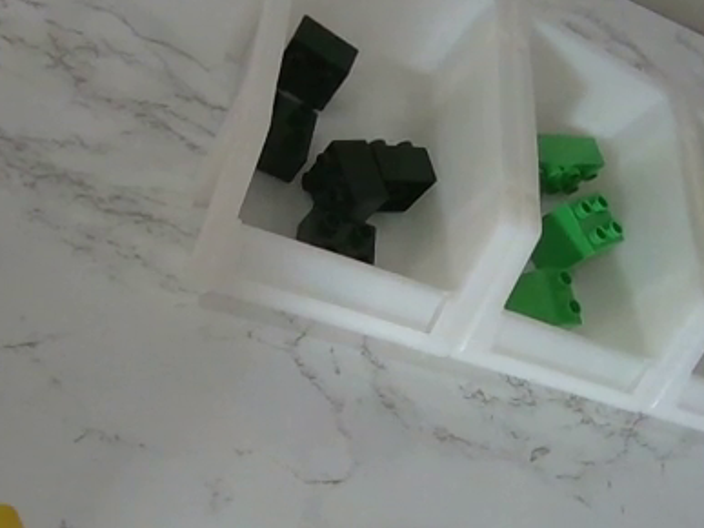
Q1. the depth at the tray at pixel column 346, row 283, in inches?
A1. Measured from the camera, the tray at pixel column 346, row 283 is 11.4 in away.

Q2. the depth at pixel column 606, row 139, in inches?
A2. Measured from the camera, pixel column 606, row 139 is 17.0 in away.

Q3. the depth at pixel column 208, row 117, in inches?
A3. Measured from the camera, pixel column 208, row 117 is 13.6 in away.

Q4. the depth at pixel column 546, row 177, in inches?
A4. Measured from the camera, pixel column 546, row 177 is 16.0 in away.

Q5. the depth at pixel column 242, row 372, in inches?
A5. Measured from the camera, pixel column 242, row 372 is 11.6 in away.

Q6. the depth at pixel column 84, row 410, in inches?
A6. Measured from the camera, pixel column 84, row 410 is 10.2 in away.

